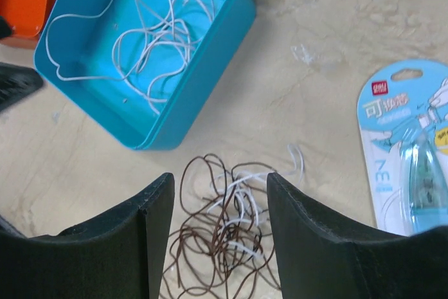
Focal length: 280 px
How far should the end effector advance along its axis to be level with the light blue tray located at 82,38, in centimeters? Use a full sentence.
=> The axial distance from the jaws to the light blue tray located at 82,38 is 24.0 cm.
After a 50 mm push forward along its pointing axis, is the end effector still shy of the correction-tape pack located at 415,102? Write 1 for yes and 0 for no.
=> 1
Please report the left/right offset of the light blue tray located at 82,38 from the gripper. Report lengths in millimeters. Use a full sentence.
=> The left/right gap between the gripper fingers and the light blue tray located at 82,38 measures 172 mm to the left.
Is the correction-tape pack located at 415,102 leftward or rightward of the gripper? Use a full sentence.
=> The side of the gripper that the correction-tape pack located at 415,102 is on is the right.
